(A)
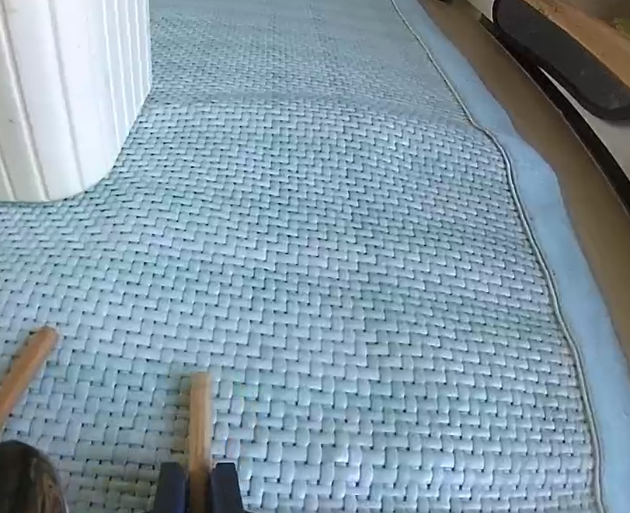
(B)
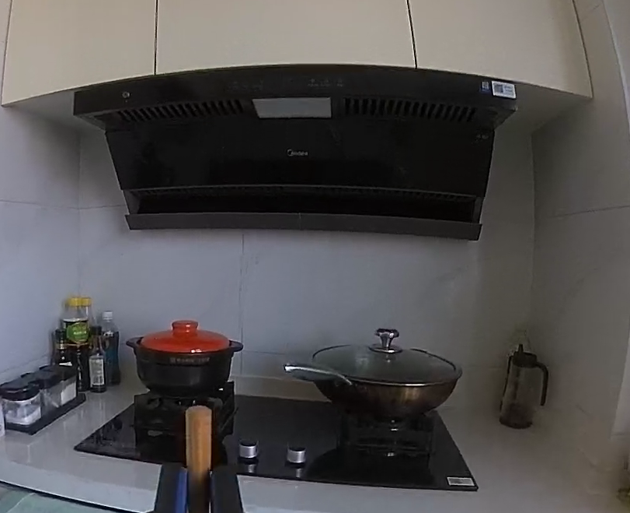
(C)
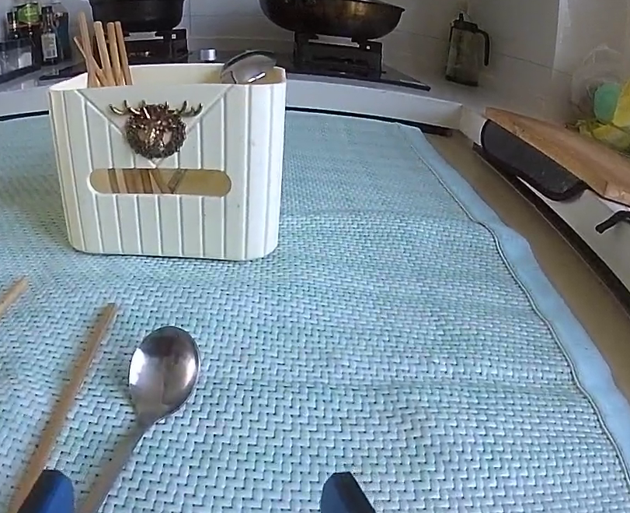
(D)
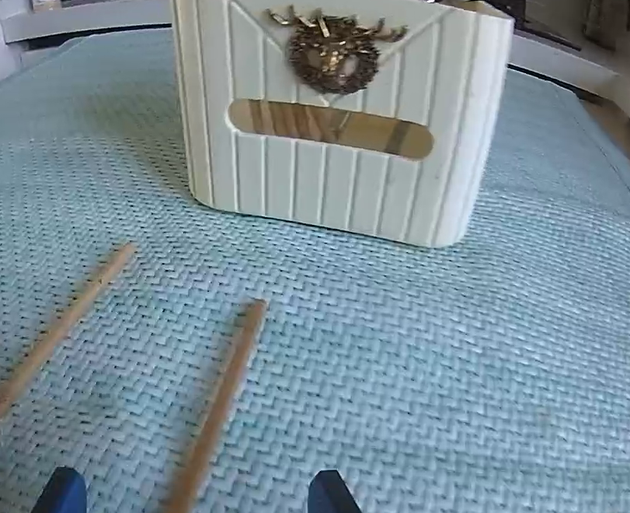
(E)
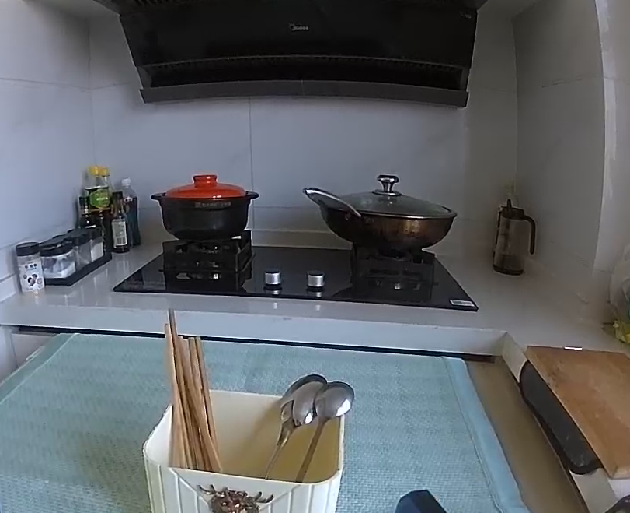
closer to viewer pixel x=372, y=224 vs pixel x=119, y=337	pixel x=119, y=337
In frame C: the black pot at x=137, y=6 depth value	34.8 inches
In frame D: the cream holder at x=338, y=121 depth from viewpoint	8.6 inches
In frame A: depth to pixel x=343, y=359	6.1 inches
